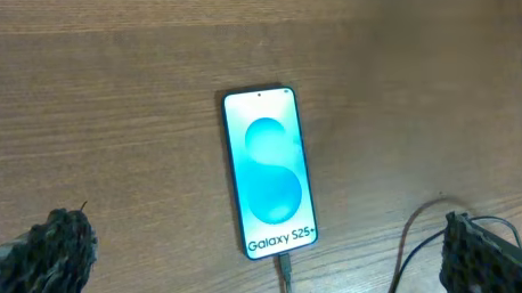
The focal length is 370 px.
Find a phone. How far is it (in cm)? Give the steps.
Pixel: (264, 229)
Edge pixels: (256, 91), (282, 251)
Apparent size = √((282 - 256)² + (251 - 91)²) = 162 px
Actual size ≈ 15.7 cm
Depth = focal length · actual size / apparent size = 370 · 15.7 / 162 = 35.9 cm
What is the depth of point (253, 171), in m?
0.354
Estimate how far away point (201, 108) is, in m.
0.354
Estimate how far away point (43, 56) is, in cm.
31.2
